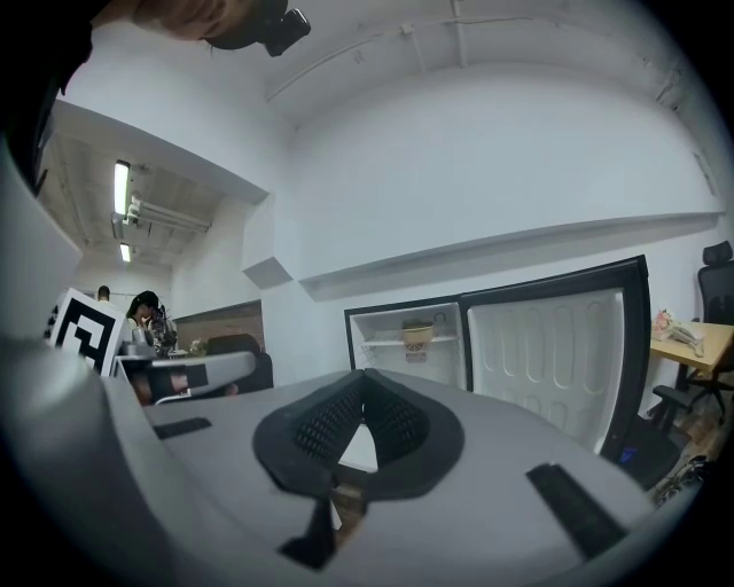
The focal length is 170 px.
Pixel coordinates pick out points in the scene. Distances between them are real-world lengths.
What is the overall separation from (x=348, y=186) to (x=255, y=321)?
1490 millimetres

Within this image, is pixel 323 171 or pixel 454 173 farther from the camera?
pixel 323 171

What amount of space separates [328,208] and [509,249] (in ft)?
3.625

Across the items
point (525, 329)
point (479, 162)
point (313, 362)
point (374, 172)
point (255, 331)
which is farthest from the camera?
point (255, 331)

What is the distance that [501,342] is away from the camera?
324mm

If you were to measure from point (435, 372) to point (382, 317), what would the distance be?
13.32 inches

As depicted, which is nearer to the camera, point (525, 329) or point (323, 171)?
point (525, 329)

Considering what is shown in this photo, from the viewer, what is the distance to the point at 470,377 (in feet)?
1.330

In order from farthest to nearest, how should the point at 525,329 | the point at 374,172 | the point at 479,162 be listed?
1. the point at 374,172
2. the point at 479,162
3. the point at 525,329

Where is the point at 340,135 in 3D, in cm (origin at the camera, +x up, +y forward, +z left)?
(120.3, 108.4, 21.5)

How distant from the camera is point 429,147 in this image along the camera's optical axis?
0.817m

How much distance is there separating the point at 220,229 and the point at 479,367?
9.396 ft

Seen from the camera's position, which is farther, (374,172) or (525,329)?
(374,172)

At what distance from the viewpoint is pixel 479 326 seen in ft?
1.257

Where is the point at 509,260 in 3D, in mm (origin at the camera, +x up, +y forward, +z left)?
(153, 768, -761)

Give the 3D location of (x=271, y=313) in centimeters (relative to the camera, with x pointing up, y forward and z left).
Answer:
(-17.7, 116.2, 70.2)

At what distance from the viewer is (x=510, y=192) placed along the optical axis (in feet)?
2.110

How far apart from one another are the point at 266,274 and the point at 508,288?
1.275 m

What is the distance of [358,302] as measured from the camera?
1.091m

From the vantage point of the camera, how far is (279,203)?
3.420 ft

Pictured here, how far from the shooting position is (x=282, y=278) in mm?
1093

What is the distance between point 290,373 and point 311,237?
0.924 meters

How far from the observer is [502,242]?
777 mm
